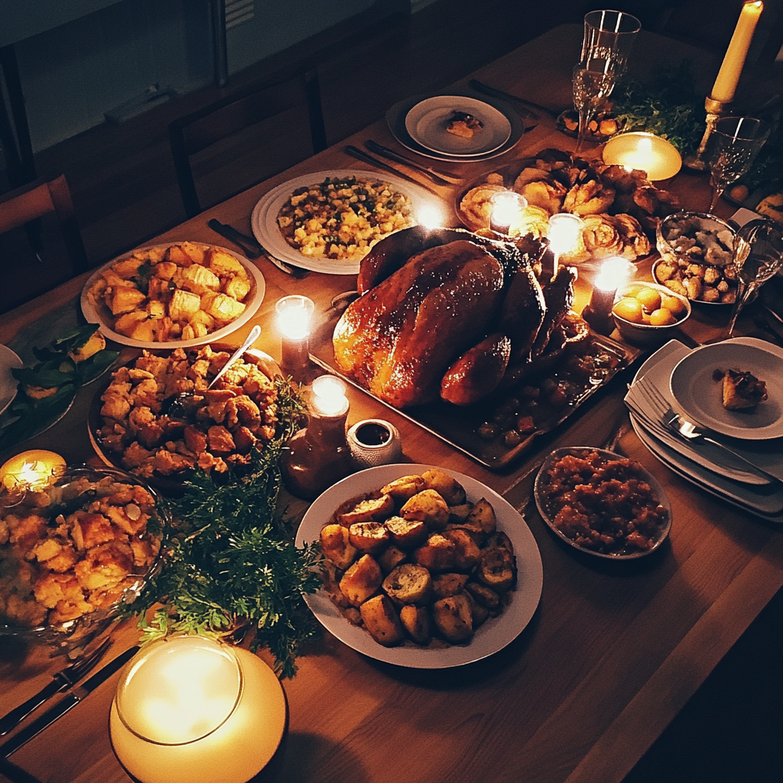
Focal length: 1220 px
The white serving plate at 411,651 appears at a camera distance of 1.23 m.
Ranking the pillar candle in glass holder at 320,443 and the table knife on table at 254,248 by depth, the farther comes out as the table knife on table.
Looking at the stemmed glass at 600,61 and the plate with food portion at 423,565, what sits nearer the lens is the plate with food portion.
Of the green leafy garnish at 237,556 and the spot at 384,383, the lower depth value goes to the green leafy garnish at 237,556.
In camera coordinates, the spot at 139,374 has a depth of 1.42 m.
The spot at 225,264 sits 1.63 m from the camera.
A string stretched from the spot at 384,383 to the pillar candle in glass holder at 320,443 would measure 0.17 m.
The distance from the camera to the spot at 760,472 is 1.44 m.
